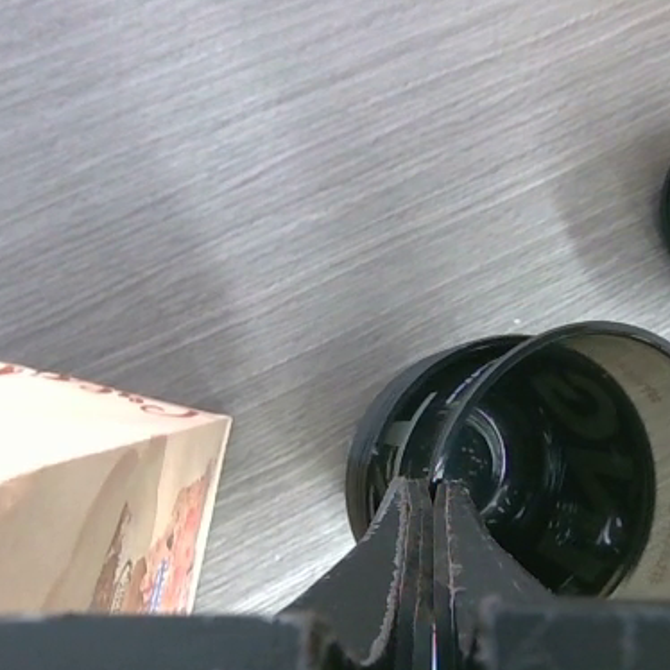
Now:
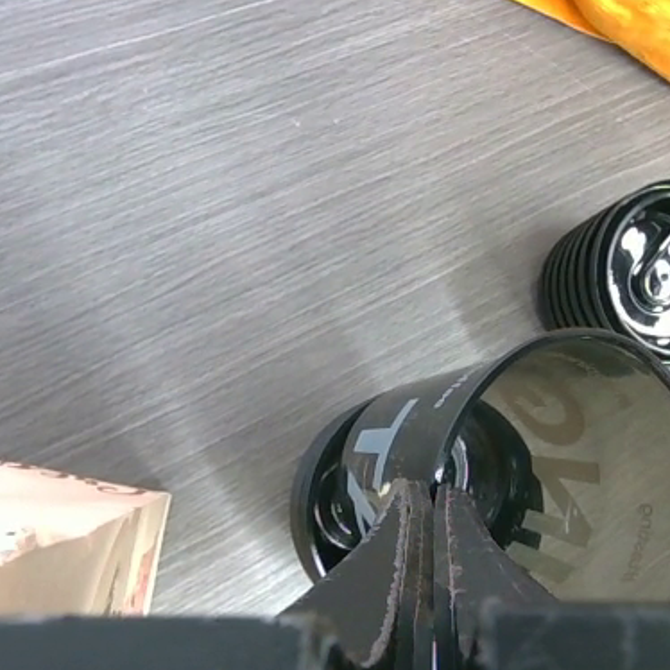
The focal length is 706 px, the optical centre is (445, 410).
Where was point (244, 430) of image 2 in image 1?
[314, 351]
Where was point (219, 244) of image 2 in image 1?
[292, 134]
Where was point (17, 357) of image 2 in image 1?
[67, 257]
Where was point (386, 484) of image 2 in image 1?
moved
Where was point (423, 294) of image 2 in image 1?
[525, 201]
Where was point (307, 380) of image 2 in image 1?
[387, 296]
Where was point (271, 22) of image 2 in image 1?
out of view
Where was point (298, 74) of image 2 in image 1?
out of view
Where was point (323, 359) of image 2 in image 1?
[406, 272]
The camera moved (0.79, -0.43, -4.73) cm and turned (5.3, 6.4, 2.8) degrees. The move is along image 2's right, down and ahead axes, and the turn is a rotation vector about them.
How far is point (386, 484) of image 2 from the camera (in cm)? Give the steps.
Match in image 1: it moved, so can't triangulate
Estimated depth ≈ 18.7 cm
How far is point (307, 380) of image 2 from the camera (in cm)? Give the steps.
Match in image 1: (387, 296)
Lens distortion: small
Corrected for the turn = (387, 296) rotated by (-5.3, -6.4, -2.8) degrees = (304, 366)
Parallax in y = 366 − 380 = -14 px
Pixels from centre = 366 − 410 = -44 px
Depth = (focal length × move down − pixels from centre × move ahead) ÷ parallax = (706 × (-0.43) − (-44) × (-4.73)) ÷ (-14) = (-303.58 − 208.12) ÷ (-14) = -511.7 ÷ (-14) = 36.5 cm
